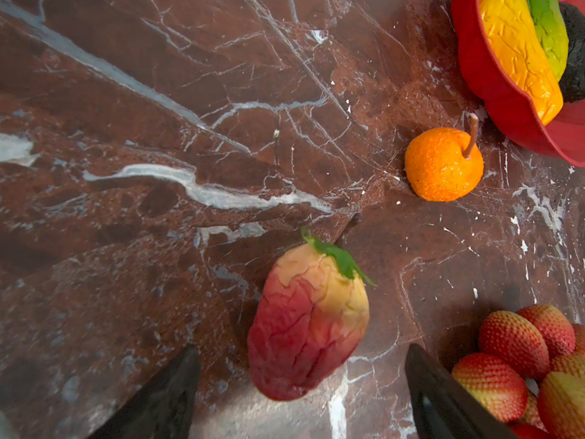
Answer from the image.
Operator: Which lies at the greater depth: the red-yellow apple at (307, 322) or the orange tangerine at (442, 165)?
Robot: Probably the orange tangerine.
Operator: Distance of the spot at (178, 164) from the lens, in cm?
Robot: The depth is 13.0 centimeters.
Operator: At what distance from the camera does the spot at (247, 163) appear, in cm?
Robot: Depth: 14.2 centimeters.
